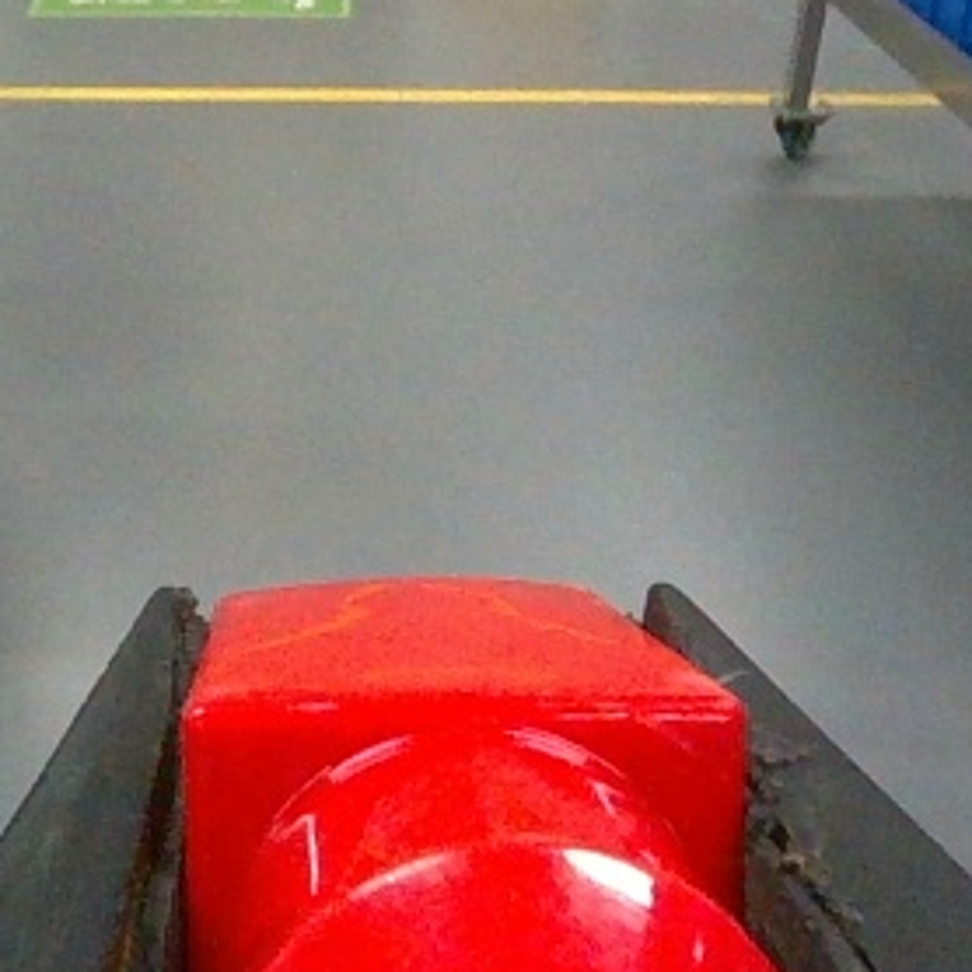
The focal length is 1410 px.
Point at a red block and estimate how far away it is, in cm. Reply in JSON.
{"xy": [466, 791], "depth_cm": 7.2}
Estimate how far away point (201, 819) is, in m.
0.079
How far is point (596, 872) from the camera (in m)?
0.067
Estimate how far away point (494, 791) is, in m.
0.072
